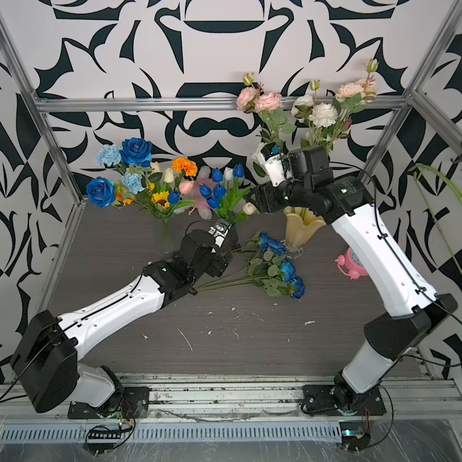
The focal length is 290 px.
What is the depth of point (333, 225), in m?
0.520
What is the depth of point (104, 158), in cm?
75.9
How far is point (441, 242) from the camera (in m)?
0.788
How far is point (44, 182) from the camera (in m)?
1.036
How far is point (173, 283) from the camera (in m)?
0.574
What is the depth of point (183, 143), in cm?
108.1
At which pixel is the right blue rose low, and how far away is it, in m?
(298, 290), 0.911 m
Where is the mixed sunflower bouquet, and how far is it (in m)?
(127, 172), 0.668 m
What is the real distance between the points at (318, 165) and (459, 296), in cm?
59.2
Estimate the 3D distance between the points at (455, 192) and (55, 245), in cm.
126.5
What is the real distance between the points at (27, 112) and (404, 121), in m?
1.245
